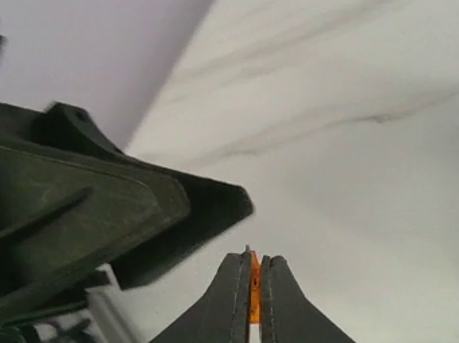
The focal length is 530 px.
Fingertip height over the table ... 19cm
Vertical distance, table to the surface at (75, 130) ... 21cm
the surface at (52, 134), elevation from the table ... 21cm
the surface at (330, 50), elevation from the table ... 0cm
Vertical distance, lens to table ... 28cm
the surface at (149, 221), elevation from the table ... 20cm
